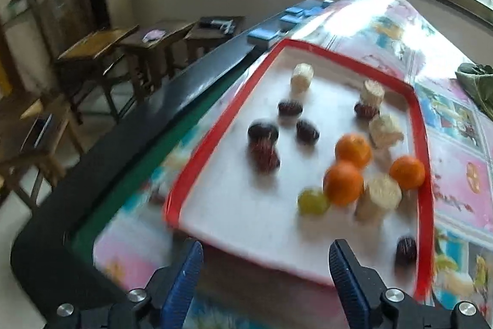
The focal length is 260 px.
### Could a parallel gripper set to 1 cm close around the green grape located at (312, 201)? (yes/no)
No.

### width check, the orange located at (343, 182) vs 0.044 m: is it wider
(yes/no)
No.

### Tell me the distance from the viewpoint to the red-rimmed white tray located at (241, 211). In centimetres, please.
20.9 cm.

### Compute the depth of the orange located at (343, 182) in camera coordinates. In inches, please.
7.8 in.

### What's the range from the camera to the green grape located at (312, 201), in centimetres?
19.9 cm.

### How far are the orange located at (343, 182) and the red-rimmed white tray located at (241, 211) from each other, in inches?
3.3 in.

